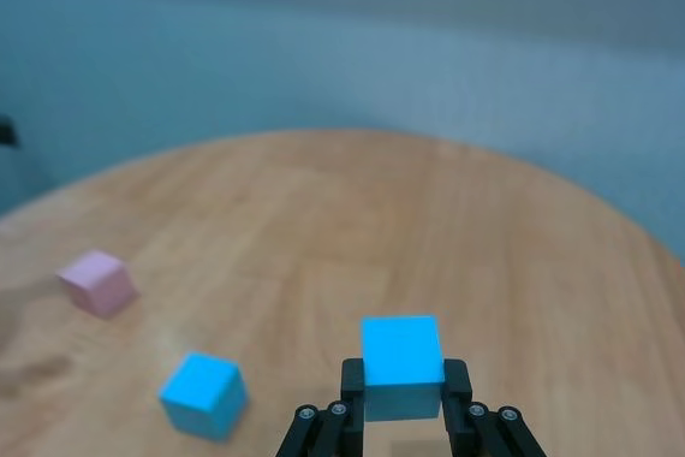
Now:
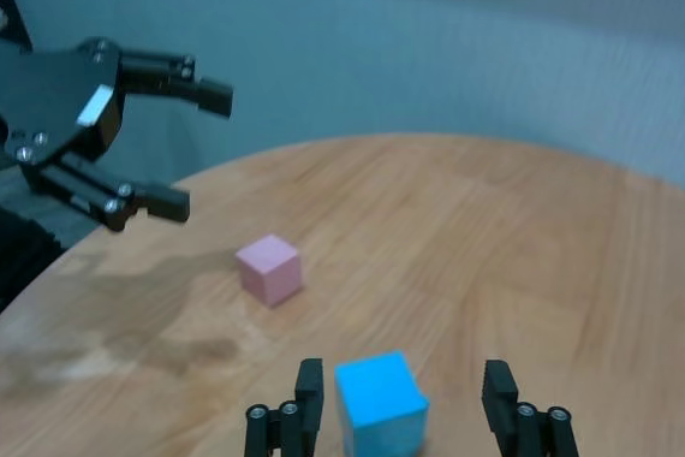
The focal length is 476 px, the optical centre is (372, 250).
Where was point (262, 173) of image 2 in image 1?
[95, 195]
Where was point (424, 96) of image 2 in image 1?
[260, 98]
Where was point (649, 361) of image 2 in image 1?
[442, 299]
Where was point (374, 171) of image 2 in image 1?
[209, 176]
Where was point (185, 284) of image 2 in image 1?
[15, 314]
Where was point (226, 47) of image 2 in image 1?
[56, 70]
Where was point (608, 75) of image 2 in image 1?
[406, 60]
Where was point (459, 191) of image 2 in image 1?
[289, 182]
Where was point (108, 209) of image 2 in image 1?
out of view
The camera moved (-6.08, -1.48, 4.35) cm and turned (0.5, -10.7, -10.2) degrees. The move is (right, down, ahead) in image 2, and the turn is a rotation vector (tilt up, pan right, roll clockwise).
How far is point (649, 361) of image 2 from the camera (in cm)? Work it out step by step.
Same point in image 1: (442, 299)
Lens distortion: small
Without the rotation = (442, 299) rotated by (-0.5, 10.7, 10.2) degrees = (525, 326)
Disparity in x = 525 − 649 = -124 px
Pixels from centre = 525 − 372 = 153 px
Depth = (focal length × move right − pixels from centre × move ahead) / disparity = (476 × (-6.08) − 153 × 4.35) / (-124) = (-2894.08 − 665.55) / (-124) = -3559.63 / (-124) = 28.7 cm
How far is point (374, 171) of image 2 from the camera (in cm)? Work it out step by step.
Same point in image 1: (209, 176)
Lens distortion: small
Without the rotation = (209, 176) rotated by (-0.5, 10.7, 10.2) degrees = (317, 164)
Disparity in x = 317 − 374 = -57 px
Pixels from centre = 317 − 372 = -55 px
Depth = (focal length × move right − pixels from centre × move ahead) / disparity = (476 × (-6.08) − (-55) × 4.35) / (-57) = (-2894.08 − (-239.25)) / (-57) = -2654.83 / (-57) = 46.6 cm
